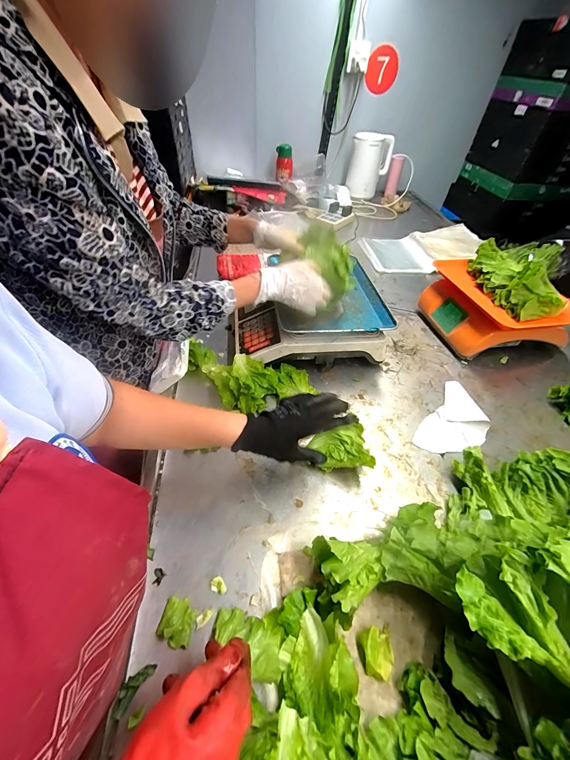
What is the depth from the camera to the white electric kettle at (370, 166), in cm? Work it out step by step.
Edge pixels: (375, 132), (362, 200)
Real size parallel to the image plane ≈ 31.9 cm
Size in pixels = √((375 - 362)² + (200 - 132)²) = 69 px
Focal length ≈ 300 px
Depth = focal length · real size / size in pixels = 300 · 31.9 / 69 = 138.7 cm
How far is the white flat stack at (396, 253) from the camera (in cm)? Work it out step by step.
Edge pixels: (358, 241), (434, 271)
Real size parallel to the image plane ≈ 29.0 cm
Size in pixels = √((434 - 358)² + (271 - 241)²) = 82 px
Depth = focal length · real size / size in pixels = 300 · 29.0 / 82 = 106.1 cm
